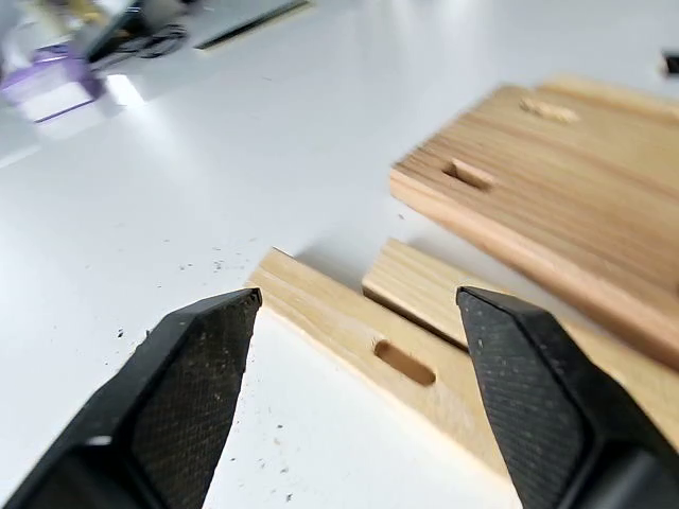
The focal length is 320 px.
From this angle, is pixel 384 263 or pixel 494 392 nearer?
pixel 494 392

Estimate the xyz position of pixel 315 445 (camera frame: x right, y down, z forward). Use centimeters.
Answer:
(-1.6, 7.8, 14.8)

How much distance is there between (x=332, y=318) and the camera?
6.68 inches

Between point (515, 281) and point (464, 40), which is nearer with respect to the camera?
point (515, 281)

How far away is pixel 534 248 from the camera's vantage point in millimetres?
171

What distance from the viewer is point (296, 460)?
146 millimetres

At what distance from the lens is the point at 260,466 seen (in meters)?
0.147

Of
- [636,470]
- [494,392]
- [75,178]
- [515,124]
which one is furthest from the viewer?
[75,178]

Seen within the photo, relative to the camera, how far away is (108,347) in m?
0.202

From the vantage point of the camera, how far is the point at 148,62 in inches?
22.17

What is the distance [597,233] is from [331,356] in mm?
153

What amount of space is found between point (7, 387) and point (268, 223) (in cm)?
19.2

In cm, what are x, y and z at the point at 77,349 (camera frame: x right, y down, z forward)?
(-17.4, 4.7, 20.5)

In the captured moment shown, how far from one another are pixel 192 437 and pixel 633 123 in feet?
0.961

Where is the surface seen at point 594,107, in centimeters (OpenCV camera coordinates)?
(17.1, -11.9, 22.6)

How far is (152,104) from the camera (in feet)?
1.433

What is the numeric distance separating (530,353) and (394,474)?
10.1 cm

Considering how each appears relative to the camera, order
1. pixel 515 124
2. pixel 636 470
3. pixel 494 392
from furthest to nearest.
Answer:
pixel 515 124
pixel 494 392
pixel 636 470

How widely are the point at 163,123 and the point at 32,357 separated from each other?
30.4cm

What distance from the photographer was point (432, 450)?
0.138 metres

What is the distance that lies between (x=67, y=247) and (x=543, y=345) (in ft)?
1.151

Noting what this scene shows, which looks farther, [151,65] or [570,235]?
[151,65]

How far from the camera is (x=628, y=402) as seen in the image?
0.167 feet
